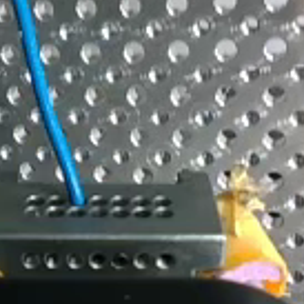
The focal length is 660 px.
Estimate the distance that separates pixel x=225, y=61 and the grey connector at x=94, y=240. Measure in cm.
18.6
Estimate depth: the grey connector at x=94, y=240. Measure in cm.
11.3
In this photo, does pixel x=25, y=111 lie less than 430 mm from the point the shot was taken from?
yes
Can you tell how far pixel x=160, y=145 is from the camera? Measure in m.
0.309
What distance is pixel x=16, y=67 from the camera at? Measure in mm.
309
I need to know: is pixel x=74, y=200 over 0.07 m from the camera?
yes
